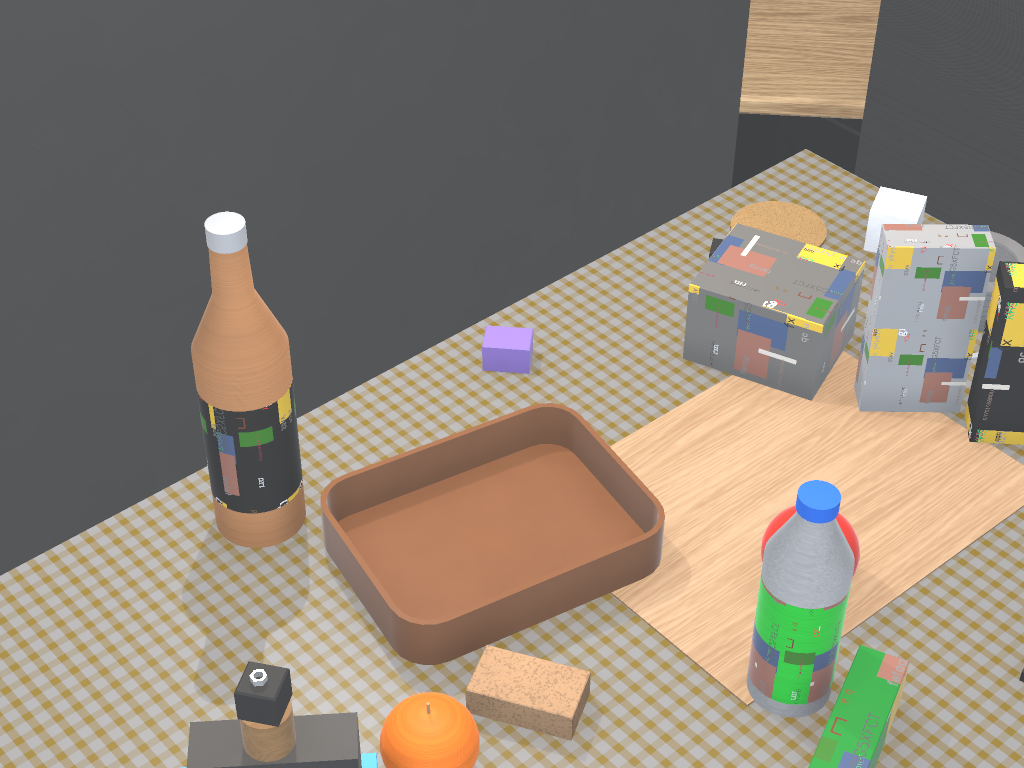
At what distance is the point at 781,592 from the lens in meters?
1.230

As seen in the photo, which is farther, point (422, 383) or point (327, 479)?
point (422, 383)

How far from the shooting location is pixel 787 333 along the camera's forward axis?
1.555m

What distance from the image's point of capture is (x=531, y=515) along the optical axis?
146.7 centimetres

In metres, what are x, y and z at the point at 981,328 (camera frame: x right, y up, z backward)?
(0.452, 0.053, -1.669)

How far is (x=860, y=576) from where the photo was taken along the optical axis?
1.418 meters

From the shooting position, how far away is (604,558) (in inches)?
54.02

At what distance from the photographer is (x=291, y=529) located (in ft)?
4.751

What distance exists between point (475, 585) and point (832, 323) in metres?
0.417

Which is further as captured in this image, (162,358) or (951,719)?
(162,358)

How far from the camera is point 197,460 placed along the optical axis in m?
1.673

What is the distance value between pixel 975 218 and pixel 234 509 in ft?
3.107

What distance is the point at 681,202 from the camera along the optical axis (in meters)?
2.009

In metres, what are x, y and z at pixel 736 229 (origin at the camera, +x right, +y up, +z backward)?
(0.213, 0.147, -1.644)

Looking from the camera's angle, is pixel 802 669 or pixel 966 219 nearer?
pixel 802 669

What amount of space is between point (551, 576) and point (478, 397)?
11.17 inches

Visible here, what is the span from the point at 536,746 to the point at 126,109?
0.607 m
